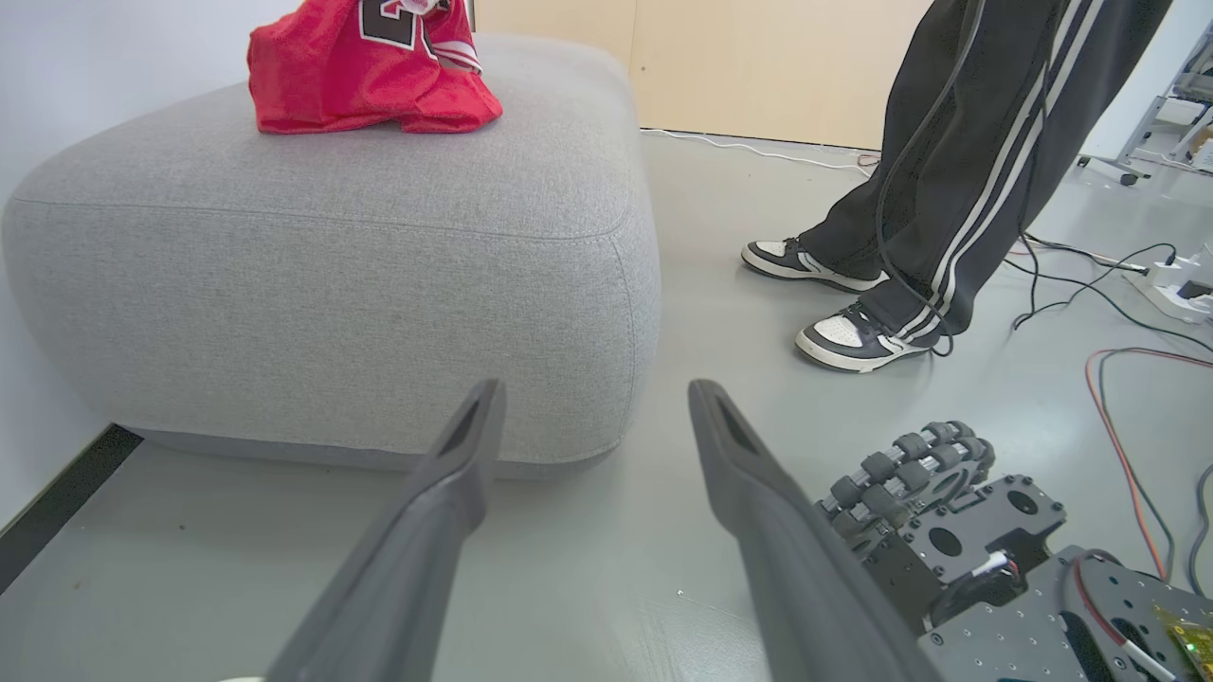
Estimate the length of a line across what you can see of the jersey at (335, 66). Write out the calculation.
Real size ≈ 18.9 cm
Endpoints: (248, 67), (480, 66)
Apparent size = √((480 − 248)² + (67 − 66)²) = 232 px
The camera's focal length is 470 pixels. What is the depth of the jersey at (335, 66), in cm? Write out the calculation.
Distance from the camera = focal length × real size / apparent size = 470 × 18.9 / 232 = 38.3 cm
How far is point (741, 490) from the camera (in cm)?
7.6
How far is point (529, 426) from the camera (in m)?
0.390
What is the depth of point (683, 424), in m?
0.631
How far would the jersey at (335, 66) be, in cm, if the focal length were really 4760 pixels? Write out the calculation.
Distance from the camera = focal length × real size / apparent size = 4760 × 18.9 / 232 = 387.8 cm
